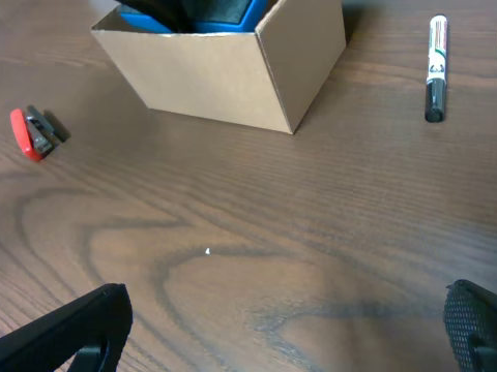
Input: how much do we translate the arm in the plane normal to the approach direction to target the box seen at (235, 78)
Measure in cm.
Output: left: 3.9 centimetres, up: 3.8 centimetres
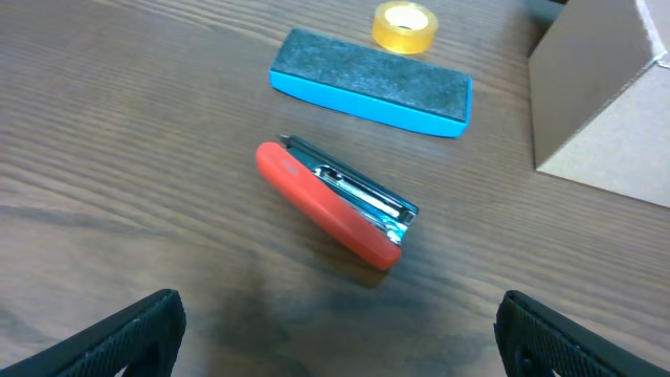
Input: how much do we translate the arm in the plane normal to the approach direction to target the blue eraser seen at (373, 84)
Measure in cm.
Output: right: 2.6 centimetres, up: 3.3 centimetres
